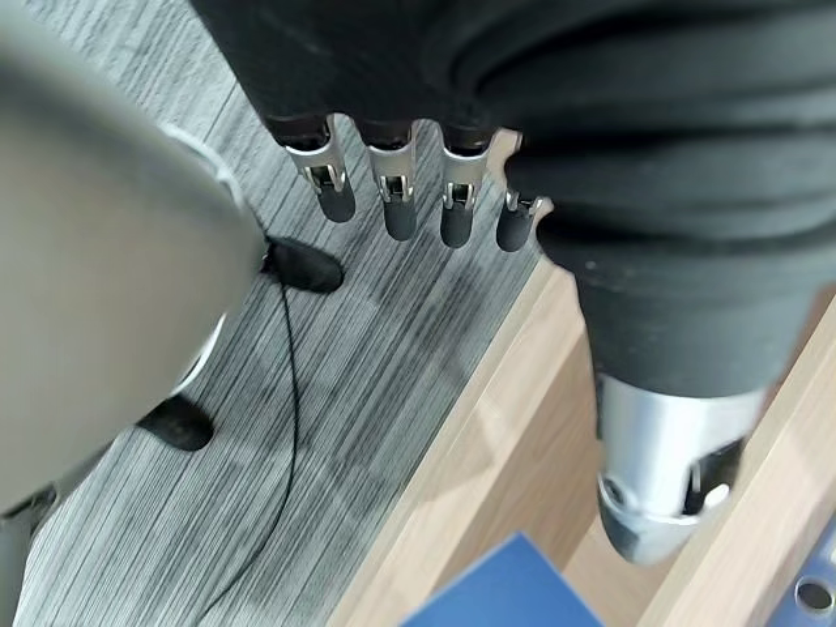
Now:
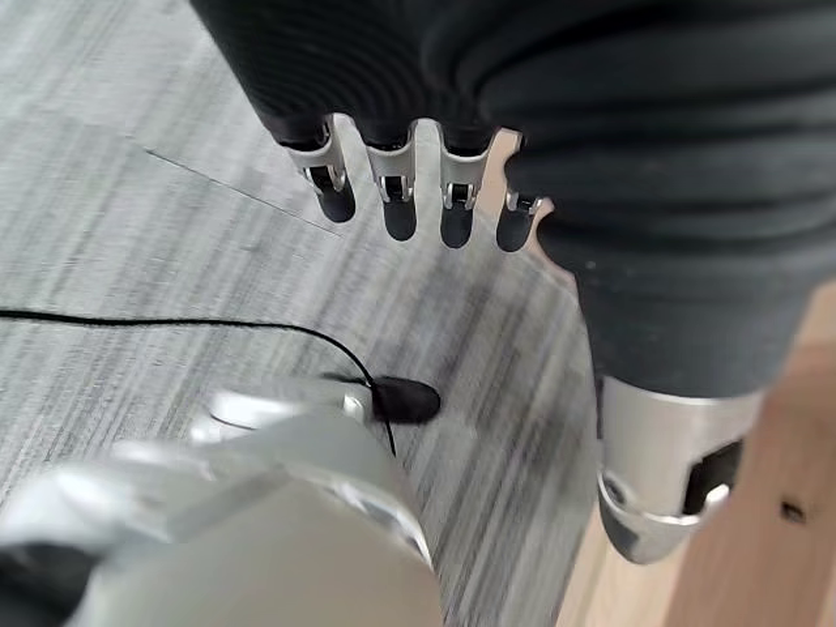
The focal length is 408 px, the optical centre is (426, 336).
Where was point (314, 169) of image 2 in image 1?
on the gripper
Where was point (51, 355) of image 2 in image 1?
out of view
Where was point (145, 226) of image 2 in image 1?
out of view
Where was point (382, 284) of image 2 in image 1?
hidden
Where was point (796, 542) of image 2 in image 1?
hidden
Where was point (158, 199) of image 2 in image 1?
out of view
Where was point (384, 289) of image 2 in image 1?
hidden
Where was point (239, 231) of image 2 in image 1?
[113, 24]
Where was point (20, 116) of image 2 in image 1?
out of view
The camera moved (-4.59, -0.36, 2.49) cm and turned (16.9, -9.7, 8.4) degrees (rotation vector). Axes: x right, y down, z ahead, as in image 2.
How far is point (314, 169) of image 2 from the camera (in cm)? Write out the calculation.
Match in image 1: it moves with the camera, so can't triangulate
Depth by eye ≈ 15.0 cm
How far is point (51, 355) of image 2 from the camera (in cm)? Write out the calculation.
Match in image 1: out of view, so can't triangulate
Depth by eye ≈ 54.6 cm
